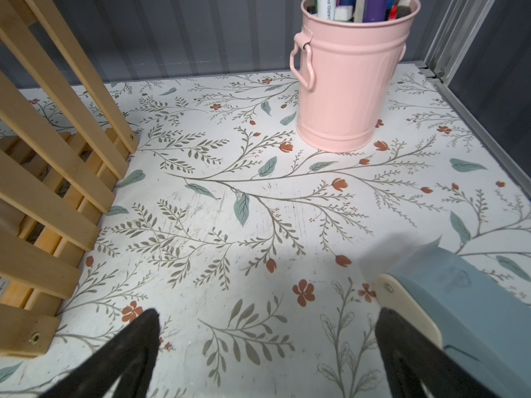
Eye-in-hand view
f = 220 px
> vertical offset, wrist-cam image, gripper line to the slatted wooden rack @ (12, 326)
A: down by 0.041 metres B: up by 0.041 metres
A: down by 0.041 metres
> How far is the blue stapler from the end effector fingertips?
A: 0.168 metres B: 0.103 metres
B: 0.103 metres
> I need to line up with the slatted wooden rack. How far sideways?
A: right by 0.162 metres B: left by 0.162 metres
B: left by 0.162 metres
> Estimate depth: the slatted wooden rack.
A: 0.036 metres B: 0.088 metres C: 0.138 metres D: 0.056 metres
C: 0.138 metres
